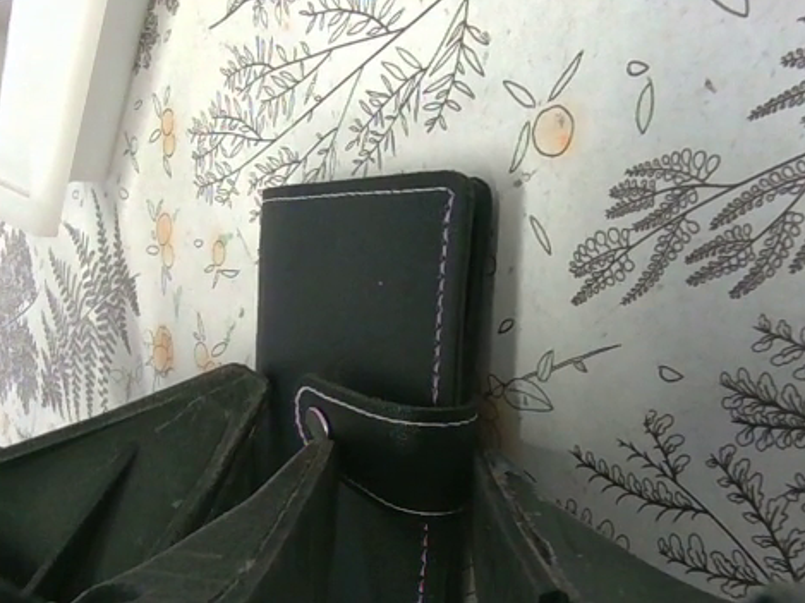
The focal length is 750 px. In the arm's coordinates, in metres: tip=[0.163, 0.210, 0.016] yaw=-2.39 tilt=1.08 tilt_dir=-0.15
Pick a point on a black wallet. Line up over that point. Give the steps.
Black wallet: pixel (371, 243)
Where the gripper would land: (403, 462)
Offset right in the image ≈ -0.009 m
Offset up in the image ≈ 0.044 m
Image right, in the arm's axes = (cos(yaw), sin(yaw)) = (cos(-2.39), sin(-2.39)) = (-0.731, -0.683)
Image up, in the arm's axes = (-sin(yaw), cos(yaw)) = (0.683, -0.731)
Move = offset right · image right + offset up · image up = -0.009 · (-0.731, -0.683) + 0.044 · (0.683, -0.731) = (0.037, -0.026) m
Goal = tip + move = (0.163, 0.210) + (0.037, -0.026) = (0.200, 0.184) m
Distance to move = √(0.037² + (-0.026)²) = 0.045 m
Already lined up (within 0.02 m)? 0.045 ≥ 0.02, so no
